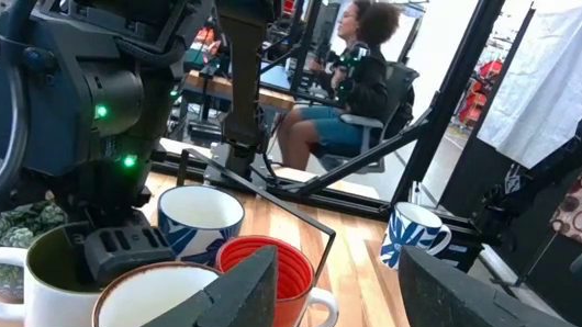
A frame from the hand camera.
If the handle seen at column 4, row 256 were pushed sideways toward the image's middle, would it go right or left?
Answer:
Right.
To grab the white mug seen at column 160, row 284 from the side while staying clear of the handle seen at column 4, row 256, approach from its left or right side, camera's view?
Answer:
Right.
